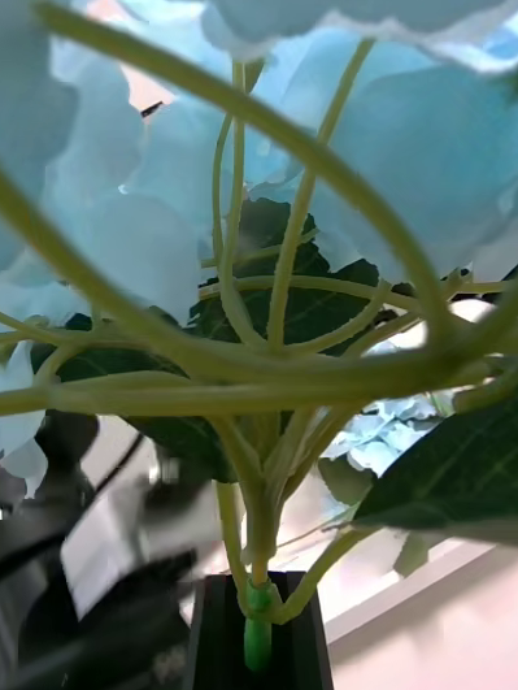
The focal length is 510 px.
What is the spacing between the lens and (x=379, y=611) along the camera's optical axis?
0.446m

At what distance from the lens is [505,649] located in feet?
1.273

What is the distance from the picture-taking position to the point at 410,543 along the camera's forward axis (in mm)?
462

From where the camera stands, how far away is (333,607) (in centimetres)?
48.7

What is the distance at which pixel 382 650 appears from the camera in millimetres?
437

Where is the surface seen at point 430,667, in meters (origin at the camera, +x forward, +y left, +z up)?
(0.405, -0.135, -0.253)

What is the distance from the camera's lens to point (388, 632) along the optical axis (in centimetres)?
44.7

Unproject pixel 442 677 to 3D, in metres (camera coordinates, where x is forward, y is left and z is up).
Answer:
(0.395, -0.140, -0.254)

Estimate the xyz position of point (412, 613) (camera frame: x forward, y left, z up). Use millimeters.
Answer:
(450, -134, -235)

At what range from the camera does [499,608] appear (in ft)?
1.358

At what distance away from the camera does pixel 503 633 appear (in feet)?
1.305

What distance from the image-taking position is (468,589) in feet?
1.448
